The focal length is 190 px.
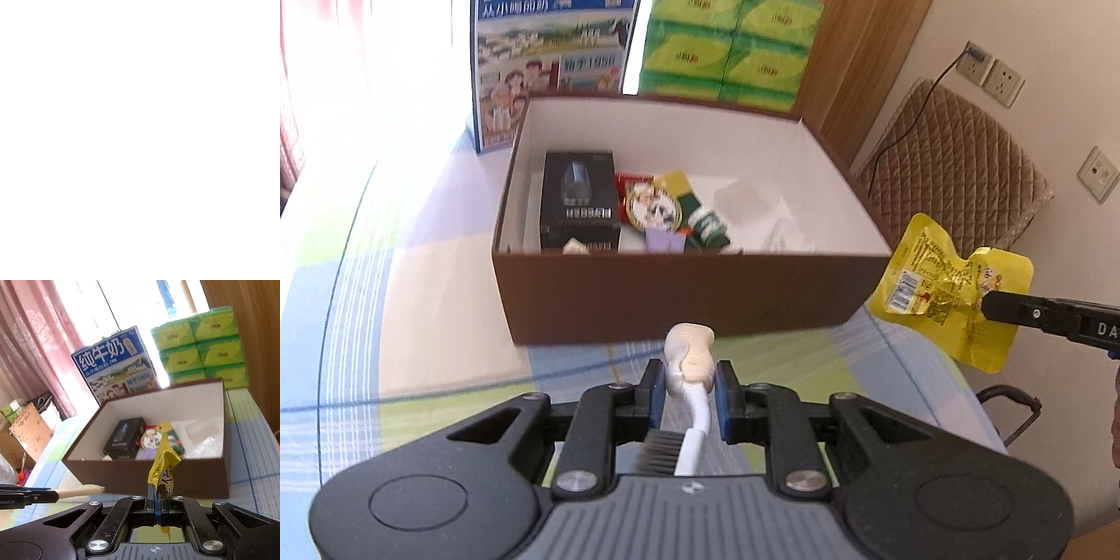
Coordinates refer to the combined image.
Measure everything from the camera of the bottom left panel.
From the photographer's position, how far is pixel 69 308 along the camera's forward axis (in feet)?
4.286

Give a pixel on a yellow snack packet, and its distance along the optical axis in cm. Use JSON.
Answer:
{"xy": [164, 467], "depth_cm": 12.0}

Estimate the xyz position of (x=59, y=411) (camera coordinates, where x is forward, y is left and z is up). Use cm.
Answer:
(178.7, 77.6, 9.7)

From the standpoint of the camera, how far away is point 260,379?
641 mm

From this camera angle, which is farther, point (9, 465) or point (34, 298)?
point (34, 298)

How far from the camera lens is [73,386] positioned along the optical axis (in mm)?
1719

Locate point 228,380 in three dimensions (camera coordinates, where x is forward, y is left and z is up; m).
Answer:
(0.553, -0.268, 0.129)

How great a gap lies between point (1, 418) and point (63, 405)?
2.049 ft

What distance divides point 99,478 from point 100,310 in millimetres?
1540

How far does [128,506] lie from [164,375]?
60.6 cm

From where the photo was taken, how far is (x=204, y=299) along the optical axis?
540mm

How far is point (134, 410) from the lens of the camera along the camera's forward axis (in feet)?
1.843

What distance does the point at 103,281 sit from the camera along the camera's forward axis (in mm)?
1367

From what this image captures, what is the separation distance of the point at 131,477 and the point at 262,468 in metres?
0.256

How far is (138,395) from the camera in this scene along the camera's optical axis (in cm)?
53.1

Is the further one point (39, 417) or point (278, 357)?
point (39, 417)

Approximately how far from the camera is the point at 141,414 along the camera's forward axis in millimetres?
565

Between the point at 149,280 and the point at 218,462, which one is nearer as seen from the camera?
the point at 218,462
